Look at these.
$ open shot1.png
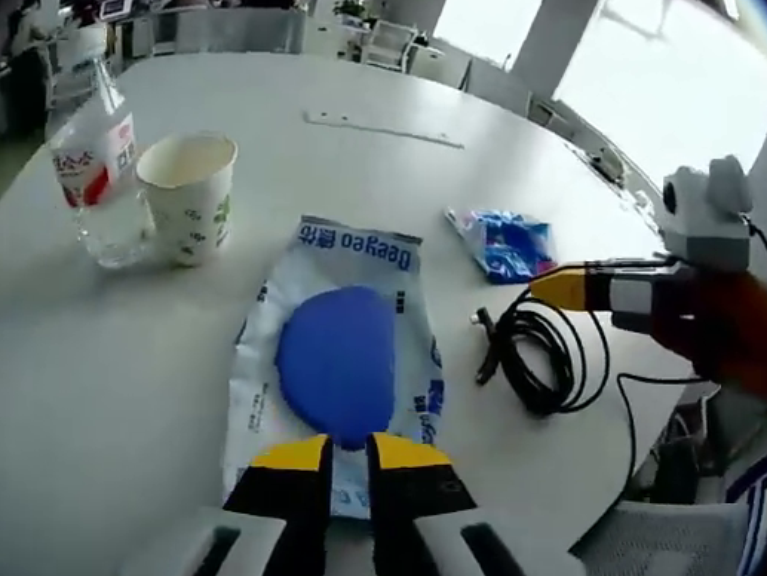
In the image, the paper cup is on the left.
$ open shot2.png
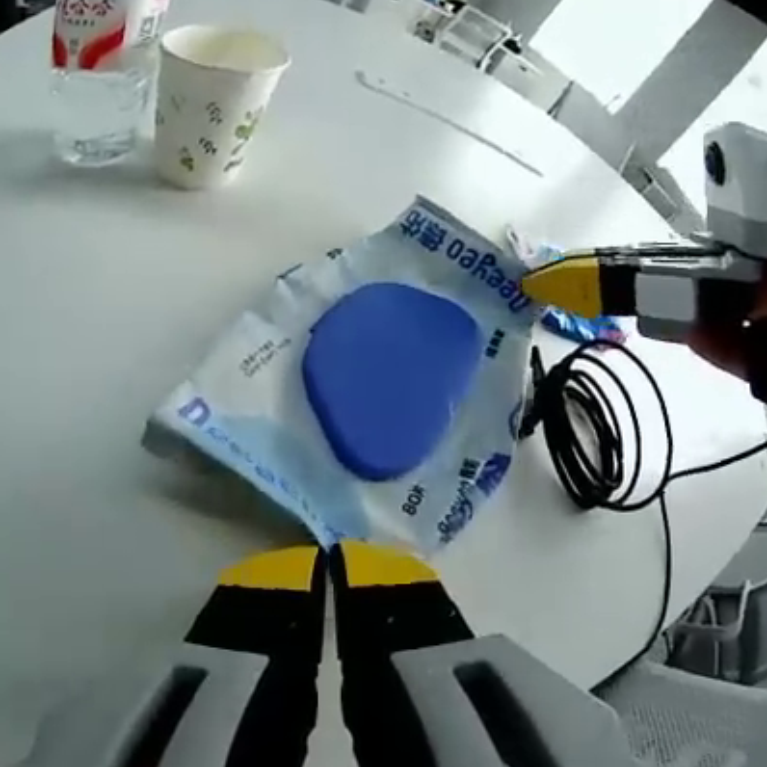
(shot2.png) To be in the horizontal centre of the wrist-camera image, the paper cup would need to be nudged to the right.
